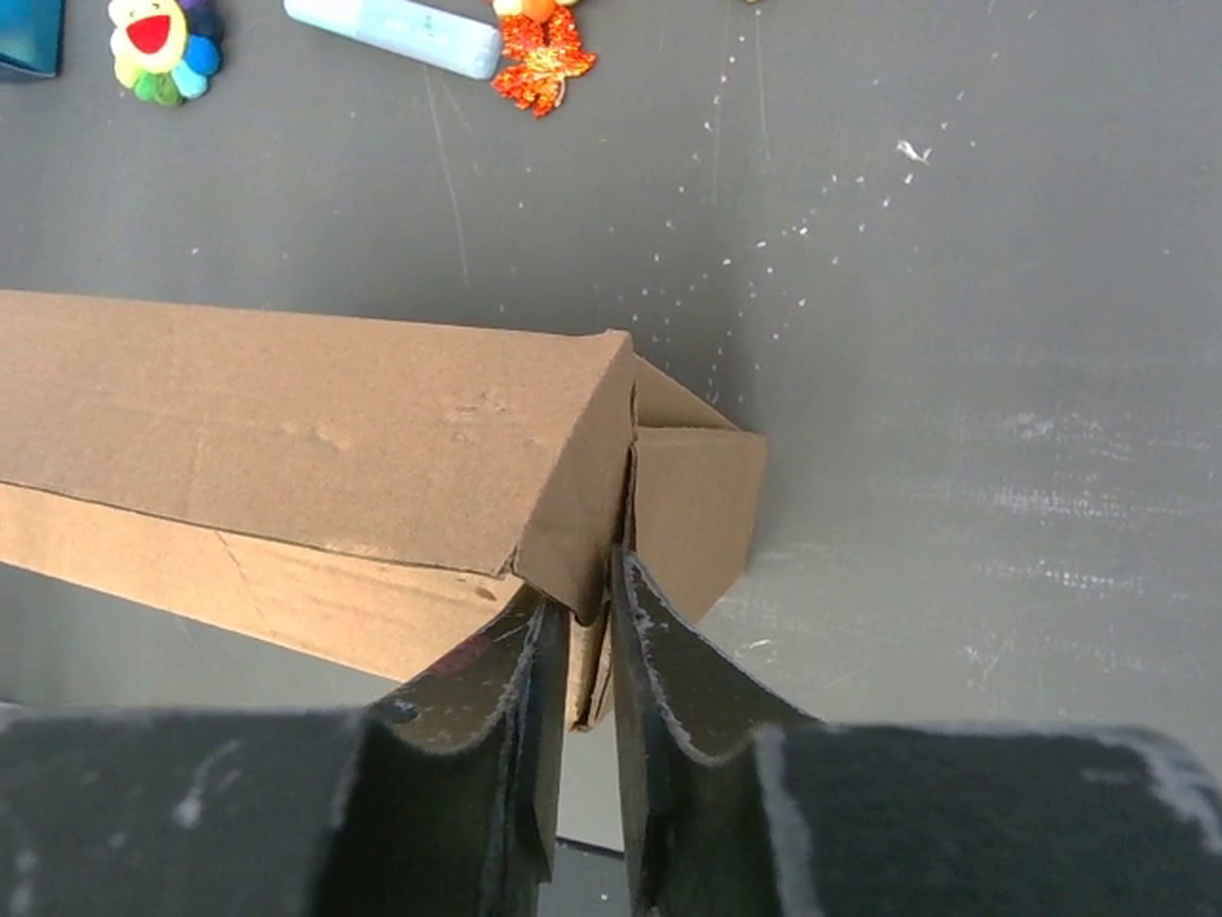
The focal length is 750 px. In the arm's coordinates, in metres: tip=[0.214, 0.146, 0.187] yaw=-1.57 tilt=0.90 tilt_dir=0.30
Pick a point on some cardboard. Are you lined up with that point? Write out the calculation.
Cardboard: at (325, 486)
Going straight down, the gripper lands at: (592, 566)
Gap right in the image ≈ -0.044 m
Gap up in the image ≈ 0.016 m
Image right, in the arm's axes = (cos(yaw), sin(yaw)) = (cos(-1.57), sin(-1.57)) = (0.001, -1.000)
Image up, in the arm's axes = (-sin(yaw), cos(yaw)) = (1.000, 0.001)
Move = gap right × image right + gap up × image up = -0.044 × (0.001, -1.000) + 0.016 × (1.000, 0.001) = (0.016, 0.044) m
New position = tip + move = (0.214, 0.146) + (0.016, 0.044) = (0.230, 0.190) m
Distance to move = √(0.016² + 0.044²) = 0.047 m
Lined up (within 0.02 m)? 0.047 ≥ 0.02, so no
